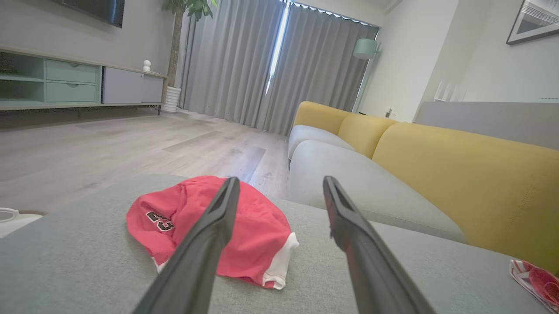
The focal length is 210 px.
From this vantage point, how far off is point (260, 167)? Measure in meters. No need to be exact. Return JSON.
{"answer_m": 1.8}
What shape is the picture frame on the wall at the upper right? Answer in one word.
Rectangular
Is it point (306, 251) or point (479, 94) that's farther from the camera? Return JSON.
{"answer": "point (479, 94)"}
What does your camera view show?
A living room with a yellow and grey sofa, grey curtains and a low cabinet, with a crumpled red and white cloth item lying on a grey surface in front of a two-fingered gripper.
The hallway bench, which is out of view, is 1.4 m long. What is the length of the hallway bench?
1.4 m
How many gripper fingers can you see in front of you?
There are two gripper fingers.
Camera distance of the garment located at (257, 227)? Measure in meters. No need to be exact. Return JSON.
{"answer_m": 0.3}
